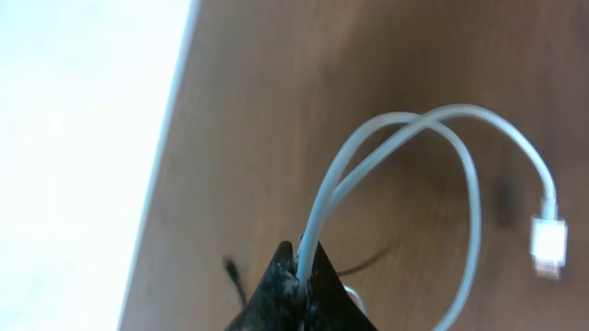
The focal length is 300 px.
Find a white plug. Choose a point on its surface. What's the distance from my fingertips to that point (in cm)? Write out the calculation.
Where the fingertips would meet: pixel (291, 273), depth ≈ 9.5 cm
White plug: pixel (548, 229), depth ≈ 14.4 cm
Ahead = object depth - fingertip depth = 14.4 - 9.5 = 4.9 cm
Right of the fingertips ≈ 12.6 cm
Down from the fingertips ≈ -0.3 cm
Straight-line distance = √(ahead² + right² + down²) = √(4.9² + 12.6² + (-0.3)²) = 13.5 cm
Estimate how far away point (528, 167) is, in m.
0.154
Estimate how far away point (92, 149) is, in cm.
45.7
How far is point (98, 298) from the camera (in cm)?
53.1
